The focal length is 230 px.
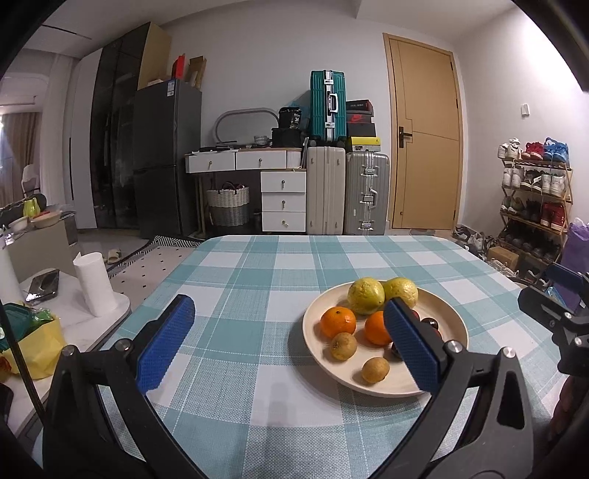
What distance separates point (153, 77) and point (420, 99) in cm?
288.1

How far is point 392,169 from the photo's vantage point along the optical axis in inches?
82.67

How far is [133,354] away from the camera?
5.7cm

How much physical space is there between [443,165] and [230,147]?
222.4 centimetres

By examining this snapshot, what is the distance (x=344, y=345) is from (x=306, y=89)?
2.281m

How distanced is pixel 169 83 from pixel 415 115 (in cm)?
241.1

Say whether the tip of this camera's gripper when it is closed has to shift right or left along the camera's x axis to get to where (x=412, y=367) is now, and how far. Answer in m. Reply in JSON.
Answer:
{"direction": "right", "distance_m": 0.052}

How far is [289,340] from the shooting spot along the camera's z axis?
0.778 feet

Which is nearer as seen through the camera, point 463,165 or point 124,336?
point 124,336

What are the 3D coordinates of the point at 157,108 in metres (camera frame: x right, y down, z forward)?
(-1.145, -1.072, 1.522)

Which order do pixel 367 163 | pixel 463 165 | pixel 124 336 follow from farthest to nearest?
pixel 463 165, pixel 367 163, pixel 124 336

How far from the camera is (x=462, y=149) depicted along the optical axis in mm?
1929

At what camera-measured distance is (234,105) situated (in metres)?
1.982

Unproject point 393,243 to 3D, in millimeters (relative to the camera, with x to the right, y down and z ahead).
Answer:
(268, 32, 535)

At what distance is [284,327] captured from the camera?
0.853 feet

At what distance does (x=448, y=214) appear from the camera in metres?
2.190

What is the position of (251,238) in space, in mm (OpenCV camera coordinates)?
(-97, 18, 578)

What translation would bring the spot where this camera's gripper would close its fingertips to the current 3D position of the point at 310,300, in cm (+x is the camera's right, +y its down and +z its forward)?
(3.1, 6.6, 18.6)

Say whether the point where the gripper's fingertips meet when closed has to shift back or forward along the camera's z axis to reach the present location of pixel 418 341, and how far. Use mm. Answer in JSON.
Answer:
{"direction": "back", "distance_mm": 58}

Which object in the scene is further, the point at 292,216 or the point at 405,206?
the point at 405,206

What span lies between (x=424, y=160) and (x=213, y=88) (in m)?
2.359

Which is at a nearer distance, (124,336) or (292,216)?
(124,336)

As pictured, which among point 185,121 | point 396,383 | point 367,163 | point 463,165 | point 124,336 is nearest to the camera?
point 396,383

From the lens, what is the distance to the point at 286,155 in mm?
1665

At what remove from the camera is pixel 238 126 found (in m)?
1.962

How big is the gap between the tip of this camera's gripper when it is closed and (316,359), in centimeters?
9.7

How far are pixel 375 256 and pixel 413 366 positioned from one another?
41.8 cm
